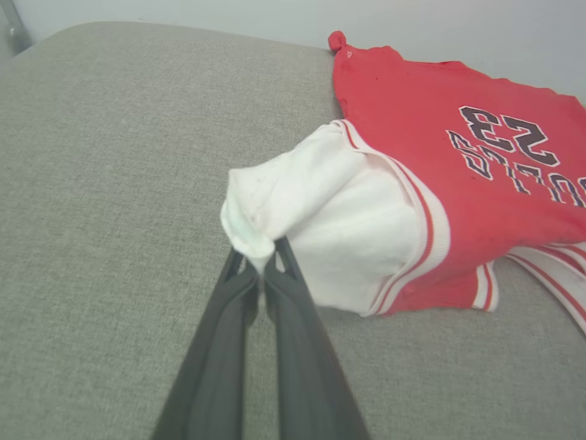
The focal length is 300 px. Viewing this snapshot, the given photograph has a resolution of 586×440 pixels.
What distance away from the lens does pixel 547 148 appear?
1.002 ft

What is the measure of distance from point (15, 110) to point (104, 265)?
0.640ft

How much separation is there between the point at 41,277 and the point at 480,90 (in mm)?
475

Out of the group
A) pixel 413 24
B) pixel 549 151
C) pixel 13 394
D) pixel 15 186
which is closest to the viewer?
pixel 13 394

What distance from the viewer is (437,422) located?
162 mm

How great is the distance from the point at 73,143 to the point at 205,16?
1.537 feet

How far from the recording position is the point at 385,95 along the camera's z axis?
0.33m

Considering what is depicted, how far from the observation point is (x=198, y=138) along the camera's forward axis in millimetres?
243

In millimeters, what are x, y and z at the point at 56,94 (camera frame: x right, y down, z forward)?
(-223, -118, 260)

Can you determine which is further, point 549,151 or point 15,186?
point 549,151

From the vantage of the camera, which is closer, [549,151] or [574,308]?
[574,308]

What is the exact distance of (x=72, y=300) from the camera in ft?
0.53

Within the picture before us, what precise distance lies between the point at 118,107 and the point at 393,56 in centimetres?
35.0

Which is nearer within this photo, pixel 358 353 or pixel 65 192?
pixel 358 353

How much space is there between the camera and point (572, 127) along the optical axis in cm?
34.7

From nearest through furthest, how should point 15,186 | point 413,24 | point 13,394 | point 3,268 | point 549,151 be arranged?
point 13,394 → point 3,268 → point 15,186 → point 549,151 → point 413,24

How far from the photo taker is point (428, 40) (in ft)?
1.84

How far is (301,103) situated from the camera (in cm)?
29.4

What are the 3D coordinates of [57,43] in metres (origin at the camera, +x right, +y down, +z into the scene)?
(-0.289, -0.218, 0.335)

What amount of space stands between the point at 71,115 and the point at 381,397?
314 millimetres

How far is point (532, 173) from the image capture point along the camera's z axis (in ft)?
0.89

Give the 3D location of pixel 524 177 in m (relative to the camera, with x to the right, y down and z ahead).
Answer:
(0.200, -0.037, 0.264)

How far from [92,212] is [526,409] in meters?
0.29
